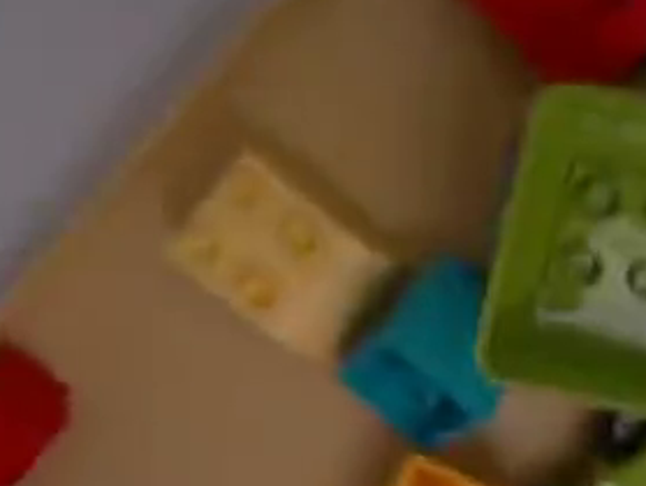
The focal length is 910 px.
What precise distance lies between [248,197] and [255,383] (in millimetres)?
55

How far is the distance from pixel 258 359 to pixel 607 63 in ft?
0.381

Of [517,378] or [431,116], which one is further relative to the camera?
[431,116]

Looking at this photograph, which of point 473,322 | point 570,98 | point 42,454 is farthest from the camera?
point 42,454

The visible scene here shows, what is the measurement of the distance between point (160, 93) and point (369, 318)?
0.250 ft

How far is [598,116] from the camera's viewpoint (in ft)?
0.607

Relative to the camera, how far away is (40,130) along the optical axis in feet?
0.789

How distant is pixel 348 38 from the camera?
0.736ft

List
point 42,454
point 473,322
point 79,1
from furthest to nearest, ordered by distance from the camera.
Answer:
point 42,454, point 79,1, point 473,322

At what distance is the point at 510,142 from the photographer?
0.223 meters

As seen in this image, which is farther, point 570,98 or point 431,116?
point 431,116

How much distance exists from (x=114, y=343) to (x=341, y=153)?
7.9cm

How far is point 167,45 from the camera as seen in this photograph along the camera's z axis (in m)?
0.232

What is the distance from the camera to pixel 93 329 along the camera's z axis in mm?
247

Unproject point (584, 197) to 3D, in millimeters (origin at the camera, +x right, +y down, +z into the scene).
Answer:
(57, -10, 195)

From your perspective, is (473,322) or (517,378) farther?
(473,322)

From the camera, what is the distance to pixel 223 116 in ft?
0.760

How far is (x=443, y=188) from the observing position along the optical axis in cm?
22.8

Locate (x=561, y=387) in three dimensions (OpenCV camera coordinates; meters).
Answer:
(0.051, 0.031, 0.188)

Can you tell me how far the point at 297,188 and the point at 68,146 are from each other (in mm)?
63

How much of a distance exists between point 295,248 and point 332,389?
0.147ft

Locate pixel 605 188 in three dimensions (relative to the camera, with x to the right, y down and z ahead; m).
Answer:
(0.062, -0.012, 0.195)

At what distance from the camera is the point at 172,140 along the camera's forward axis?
23.4 cm
